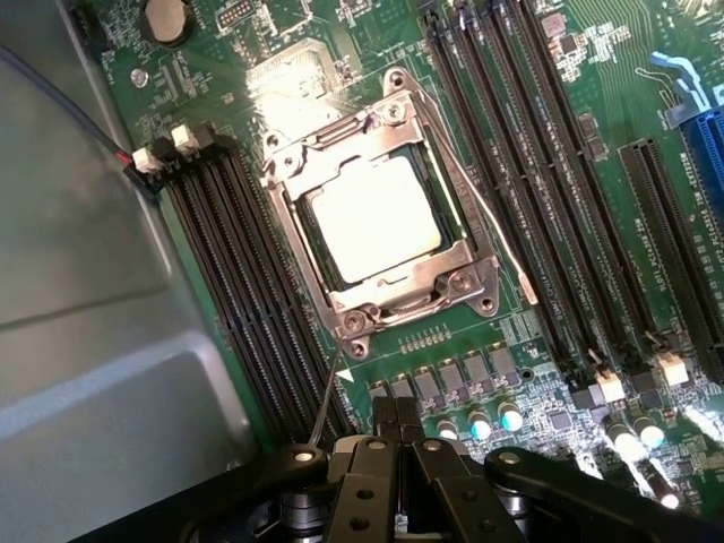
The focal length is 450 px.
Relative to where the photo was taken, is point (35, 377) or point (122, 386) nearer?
point (35, 377)

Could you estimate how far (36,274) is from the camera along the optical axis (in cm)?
13.9

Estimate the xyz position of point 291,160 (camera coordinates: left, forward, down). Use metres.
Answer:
(0.029, 0.182, -0.048)

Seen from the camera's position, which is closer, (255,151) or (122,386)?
(122,386)

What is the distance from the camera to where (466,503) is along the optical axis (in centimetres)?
8.0

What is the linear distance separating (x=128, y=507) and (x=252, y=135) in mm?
146

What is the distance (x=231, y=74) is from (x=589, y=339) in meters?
0.18

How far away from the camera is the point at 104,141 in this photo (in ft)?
0.61

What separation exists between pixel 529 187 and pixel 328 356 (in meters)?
0.11

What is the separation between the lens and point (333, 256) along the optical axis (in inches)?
7.05

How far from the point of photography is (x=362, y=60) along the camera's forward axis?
17.6cm

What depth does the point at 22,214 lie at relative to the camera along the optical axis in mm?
142

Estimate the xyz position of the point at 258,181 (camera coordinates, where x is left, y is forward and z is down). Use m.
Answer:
(0.044, 0.192, -0.041)

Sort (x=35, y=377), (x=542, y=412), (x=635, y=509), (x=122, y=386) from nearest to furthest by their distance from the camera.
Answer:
(x=635, y=509)
(x=35, y=377)
(x=122, y=386)
(x=542, y=412)

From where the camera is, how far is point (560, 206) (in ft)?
0.54

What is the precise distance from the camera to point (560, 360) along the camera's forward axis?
169 mm

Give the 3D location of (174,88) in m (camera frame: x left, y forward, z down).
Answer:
(0.083, 0.195, -0.083)

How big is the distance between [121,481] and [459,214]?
14.8 cm

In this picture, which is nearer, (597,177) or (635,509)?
(635,509)

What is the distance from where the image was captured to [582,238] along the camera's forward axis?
0.538 ft

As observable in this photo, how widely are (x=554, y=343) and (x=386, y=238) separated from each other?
7.6 cm

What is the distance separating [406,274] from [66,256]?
0.400 ft

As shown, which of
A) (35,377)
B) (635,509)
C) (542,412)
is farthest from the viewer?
(542,412)
